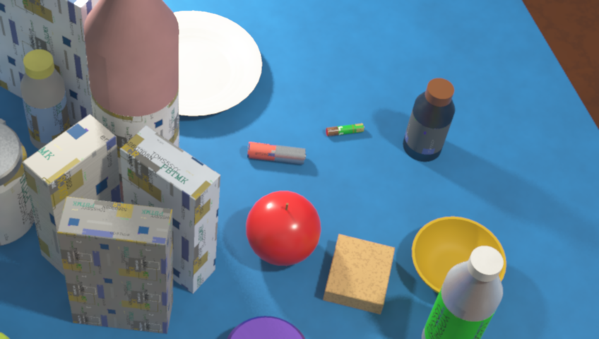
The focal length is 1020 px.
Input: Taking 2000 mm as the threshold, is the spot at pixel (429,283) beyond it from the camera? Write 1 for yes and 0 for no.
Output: 0
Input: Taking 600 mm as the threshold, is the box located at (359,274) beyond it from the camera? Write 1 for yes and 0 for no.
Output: 1
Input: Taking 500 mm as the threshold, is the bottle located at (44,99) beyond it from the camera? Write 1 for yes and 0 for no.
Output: 1
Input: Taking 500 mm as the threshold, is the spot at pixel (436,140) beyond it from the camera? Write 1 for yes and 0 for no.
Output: 1
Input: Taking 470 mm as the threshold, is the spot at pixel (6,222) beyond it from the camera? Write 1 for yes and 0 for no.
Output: 1
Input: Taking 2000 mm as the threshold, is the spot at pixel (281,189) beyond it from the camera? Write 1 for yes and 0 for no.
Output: 0
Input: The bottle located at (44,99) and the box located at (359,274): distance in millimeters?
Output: 379 mm
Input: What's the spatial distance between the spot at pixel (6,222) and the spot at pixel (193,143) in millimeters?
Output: 237 mm
